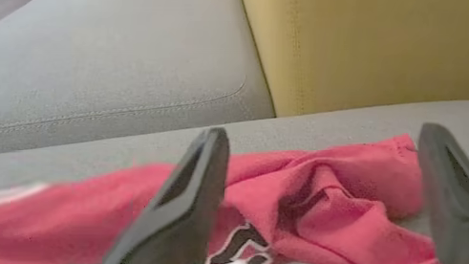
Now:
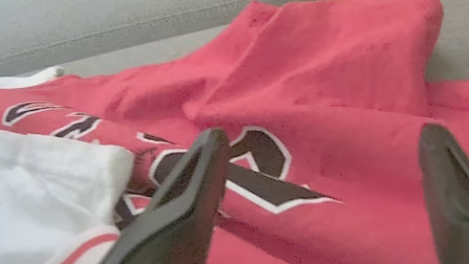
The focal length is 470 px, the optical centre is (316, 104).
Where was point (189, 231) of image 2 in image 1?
on the gripper
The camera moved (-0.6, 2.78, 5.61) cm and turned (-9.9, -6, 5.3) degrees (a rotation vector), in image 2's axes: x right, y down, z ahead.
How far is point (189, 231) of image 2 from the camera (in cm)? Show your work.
Match in image 1: it moves with the camera, so can't triangulate
Depth: about 8.2 cm
